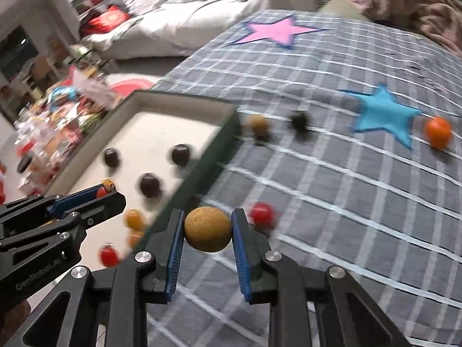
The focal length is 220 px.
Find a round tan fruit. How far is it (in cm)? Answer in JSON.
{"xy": [208, 229], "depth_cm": 10.6}
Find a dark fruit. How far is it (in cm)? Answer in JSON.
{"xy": [300, 121], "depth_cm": 21.9}
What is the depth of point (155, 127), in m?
0.314
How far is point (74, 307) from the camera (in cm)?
4.5
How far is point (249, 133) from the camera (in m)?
0.252
